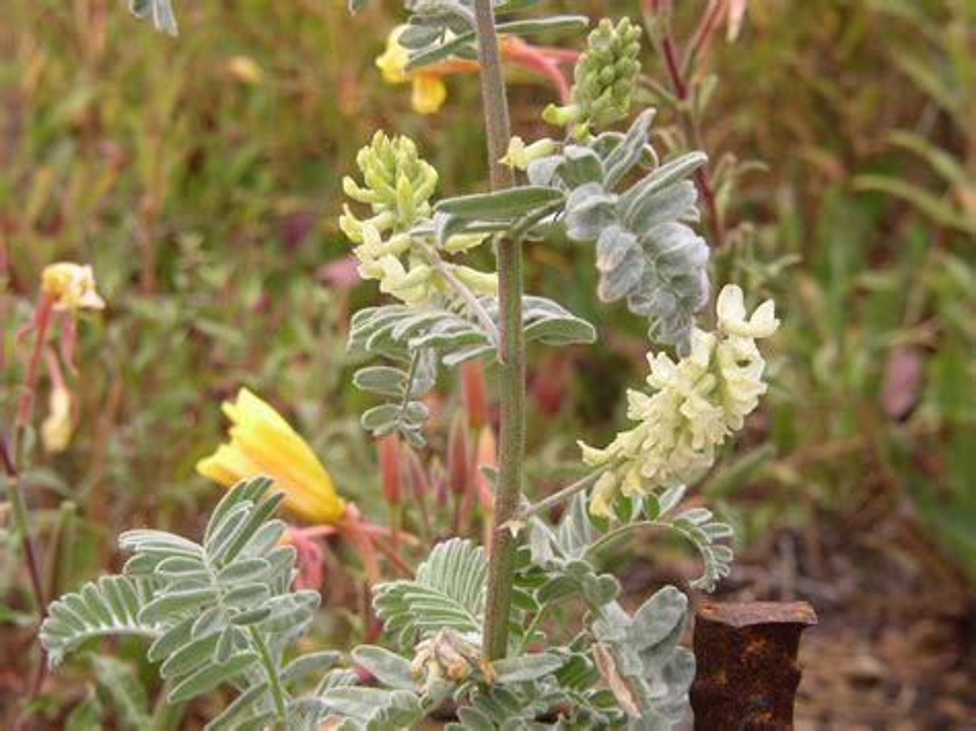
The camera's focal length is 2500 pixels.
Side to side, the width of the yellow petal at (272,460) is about 2 cm.
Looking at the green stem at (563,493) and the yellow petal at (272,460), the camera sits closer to the green stem.
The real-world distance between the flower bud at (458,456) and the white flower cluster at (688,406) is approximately 23 cm.
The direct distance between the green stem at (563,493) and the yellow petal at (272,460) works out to 18 cm.
